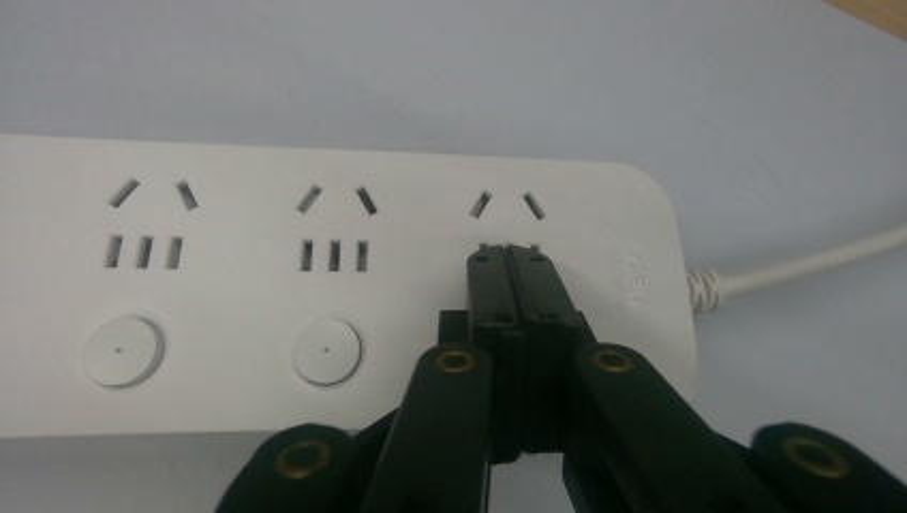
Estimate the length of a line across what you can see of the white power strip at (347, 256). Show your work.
Physical size ≈ 6.4 cm
Edges: (347, 152), (347, 426)
Size in pixels = 426 - 152 = 274 px
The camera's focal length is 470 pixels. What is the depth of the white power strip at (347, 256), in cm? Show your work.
Depth = focal length · physical size / size in pixels = 470 · 6.4 / 274 = 11.0 cm
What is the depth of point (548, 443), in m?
0.078
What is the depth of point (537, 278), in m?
0.085
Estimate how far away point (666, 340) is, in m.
0.111
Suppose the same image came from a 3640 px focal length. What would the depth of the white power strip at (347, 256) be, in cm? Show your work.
Depth = focal length · physical size / size in pixels = 3640 · 6.4 / 274 = 85.0 cm
